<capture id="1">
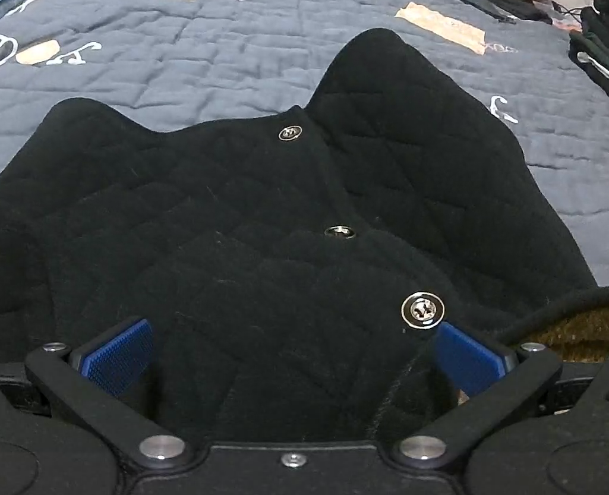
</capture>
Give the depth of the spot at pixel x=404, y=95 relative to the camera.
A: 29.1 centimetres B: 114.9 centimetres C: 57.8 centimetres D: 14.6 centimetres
A
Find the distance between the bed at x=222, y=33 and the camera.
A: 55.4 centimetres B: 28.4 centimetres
A
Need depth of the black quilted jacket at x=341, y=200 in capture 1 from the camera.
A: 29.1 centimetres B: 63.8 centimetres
A
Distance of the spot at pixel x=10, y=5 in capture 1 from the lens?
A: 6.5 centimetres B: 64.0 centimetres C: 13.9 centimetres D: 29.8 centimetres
B
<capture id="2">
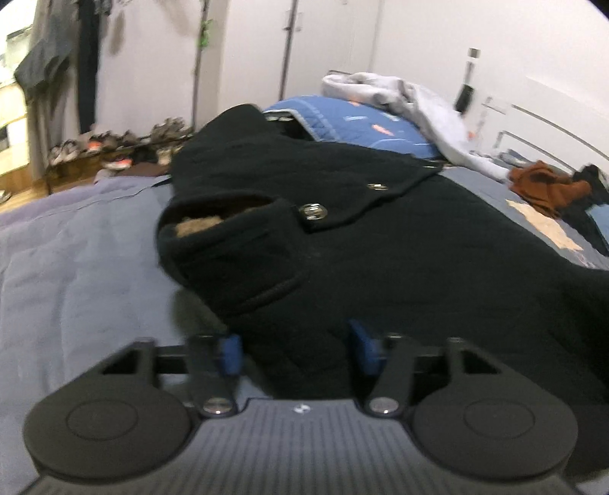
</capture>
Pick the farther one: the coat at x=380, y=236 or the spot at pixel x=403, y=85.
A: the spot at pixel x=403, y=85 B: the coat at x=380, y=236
A
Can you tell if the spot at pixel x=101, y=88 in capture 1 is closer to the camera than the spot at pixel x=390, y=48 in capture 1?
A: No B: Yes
A
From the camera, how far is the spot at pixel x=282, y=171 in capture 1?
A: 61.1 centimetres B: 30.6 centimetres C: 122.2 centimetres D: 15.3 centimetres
B
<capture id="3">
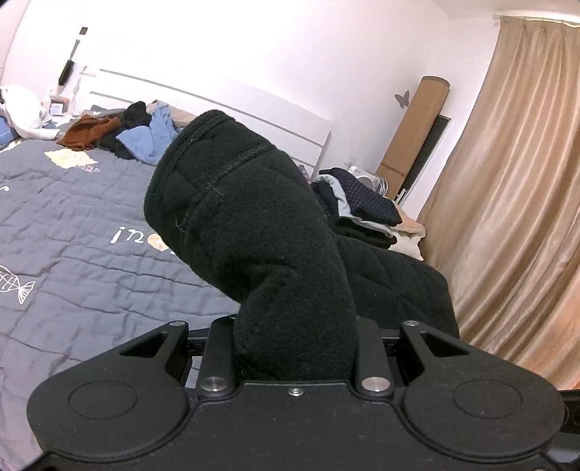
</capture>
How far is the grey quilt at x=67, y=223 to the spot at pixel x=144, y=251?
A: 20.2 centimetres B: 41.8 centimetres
A
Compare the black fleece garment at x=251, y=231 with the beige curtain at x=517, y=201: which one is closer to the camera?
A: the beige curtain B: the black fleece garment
B
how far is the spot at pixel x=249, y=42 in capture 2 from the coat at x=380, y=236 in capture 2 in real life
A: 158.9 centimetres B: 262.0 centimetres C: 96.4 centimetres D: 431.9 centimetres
A
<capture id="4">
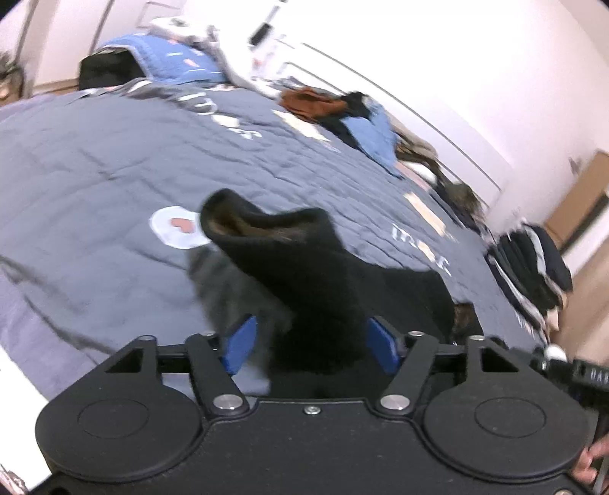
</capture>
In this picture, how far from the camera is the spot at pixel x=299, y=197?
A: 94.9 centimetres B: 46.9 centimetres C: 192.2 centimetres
B
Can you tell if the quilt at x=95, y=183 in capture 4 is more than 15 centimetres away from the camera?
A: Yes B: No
A
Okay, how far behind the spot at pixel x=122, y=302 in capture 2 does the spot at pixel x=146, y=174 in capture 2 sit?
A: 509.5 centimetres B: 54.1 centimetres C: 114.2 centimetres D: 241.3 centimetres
C
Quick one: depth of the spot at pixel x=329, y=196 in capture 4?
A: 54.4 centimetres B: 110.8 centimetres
A
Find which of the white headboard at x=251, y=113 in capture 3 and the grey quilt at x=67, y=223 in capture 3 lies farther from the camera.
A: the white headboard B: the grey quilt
A
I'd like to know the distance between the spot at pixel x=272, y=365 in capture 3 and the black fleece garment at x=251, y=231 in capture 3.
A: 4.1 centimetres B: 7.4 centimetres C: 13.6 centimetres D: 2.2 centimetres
A
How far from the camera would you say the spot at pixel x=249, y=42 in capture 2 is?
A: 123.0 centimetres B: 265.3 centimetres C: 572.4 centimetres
A
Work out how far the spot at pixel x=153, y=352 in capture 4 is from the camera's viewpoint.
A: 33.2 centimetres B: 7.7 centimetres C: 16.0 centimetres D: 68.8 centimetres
B
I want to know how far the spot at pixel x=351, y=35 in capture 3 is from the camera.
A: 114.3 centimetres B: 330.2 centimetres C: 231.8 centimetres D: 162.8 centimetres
D
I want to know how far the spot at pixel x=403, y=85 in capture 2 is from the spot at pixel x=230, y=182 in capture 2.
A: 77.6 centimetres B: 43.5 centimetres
A
